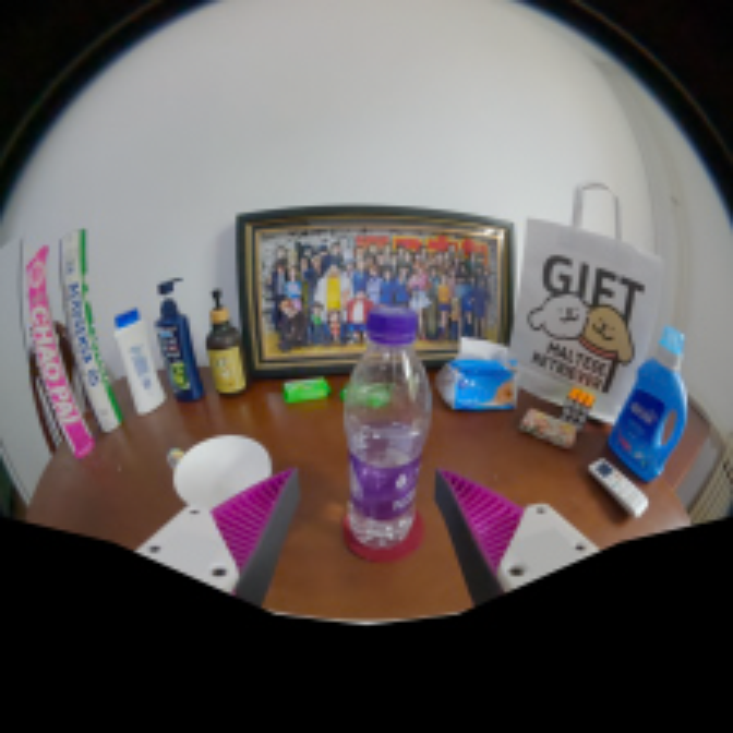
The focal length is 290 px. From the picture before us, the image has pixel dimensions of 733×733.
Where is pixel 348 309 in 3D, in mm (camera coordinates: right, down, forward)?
(-40, -112, 568)

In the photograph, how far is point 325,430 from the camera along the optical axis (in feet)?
1.433

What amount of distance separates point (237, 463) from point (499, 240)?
0.657 meters

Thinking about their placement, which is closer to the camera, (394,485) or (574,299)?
(394,485)

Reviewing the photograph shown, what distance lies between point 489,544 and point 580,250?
52.3 centimetres

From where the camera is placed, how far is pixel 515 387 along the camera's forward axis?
47.1 centimetres

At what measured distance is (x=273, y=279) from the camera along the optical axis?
1.748 feet

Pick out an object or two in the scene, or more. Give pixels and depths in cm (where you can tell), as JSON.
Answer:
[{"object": "white gift bag", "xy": [590, 319], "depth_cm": 39.4}, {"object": "blue spray bottle", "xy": [652, 417]}, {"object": "brown worktop", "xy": [116, 482]}, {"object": "clear water bottle", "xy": [387, 430]}, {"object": "white cup", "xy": [220, 472], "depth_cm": 24.8}]

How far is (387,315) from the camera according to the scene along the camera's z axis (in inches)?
6.59

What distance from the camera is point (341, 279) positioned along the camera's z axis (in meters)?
0.553

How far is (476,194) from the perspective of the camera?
569 mm

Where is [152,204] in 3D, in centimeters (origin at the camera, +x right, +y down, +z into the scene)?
(-52.1, -38.7, 44.3)

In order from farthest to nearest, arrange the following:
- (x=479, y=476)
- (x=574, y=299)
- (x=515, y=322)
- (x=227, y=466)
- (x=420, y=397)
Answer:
(x=515, y=322) → (x=574, y=299) → (x=479, y=476) → (x=227, y=466) → (x=420, y=397)

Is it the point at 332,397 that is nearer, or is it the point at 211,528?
the point at 211,528

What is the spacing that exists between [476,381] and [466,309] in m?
0.209

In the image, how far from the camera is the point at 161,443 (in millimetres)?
369

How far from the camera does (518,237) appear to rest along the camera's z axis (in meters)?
0.627

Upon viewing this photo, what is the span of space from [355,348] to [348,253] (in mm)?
195
